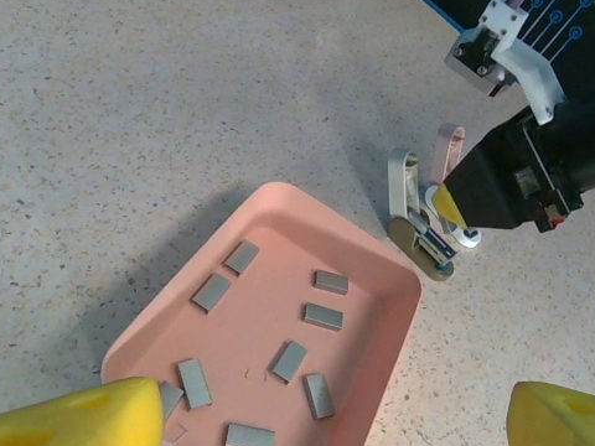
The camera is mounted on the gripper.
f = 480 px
Input: Looking at this photo, what's the depth of point (x=24, y=279)? (Unit: m) Round it. Digits only.
Output: 0.28
Input: 0.2 m — is point (x=373, y=420) closer than that to the camera? True or false?
Output: False
Input: Depth reading at point (x=221, y=91)? (Unit: m) Round it. Digits only.
Output: 0.44
Input: which is nearer, point (x=485, y=190) or point (x=257, y=139)
Output: point (x=485, y=190)
Input: How far would I have to move to get from point (x=24, y=279) to point (x=485, y=190) in a straight line? (Unit: m) Round it. Digits only.
Output: 0.28
Input: how far away is point (x=153, y=264) from the camera in this shot
(Unit: m) Round it. Digits only.
Output: 0.31
Input: Depth estimate for point (x=471, y=378), please. (Unit: m) Round it. Digits only.
Output: 0.34
